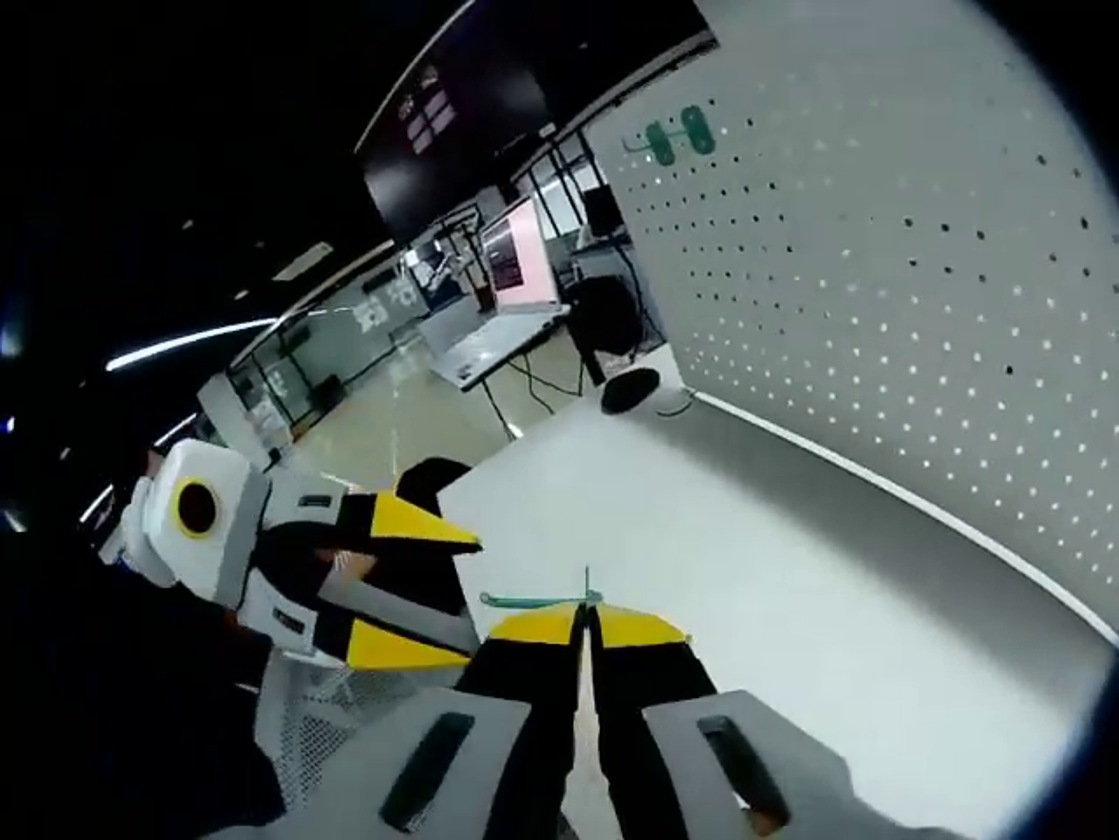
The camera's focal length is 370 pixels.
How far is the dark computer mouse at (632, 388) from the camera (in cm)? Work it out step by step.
True size ~ 10.2 cm
Edge pixels: (599, 405), (659, 375)
Size in pixels = sqrt((659 - 599)**2 + (405 - 375)**2) = 67 px
Distance = focal length * true size / size in pixels = 370 * 10.2 / 67 = 56.3 cm
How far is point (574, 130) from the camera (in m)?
3.611
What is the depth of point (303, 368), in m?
4.590
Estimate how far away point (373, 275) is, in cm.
467.2
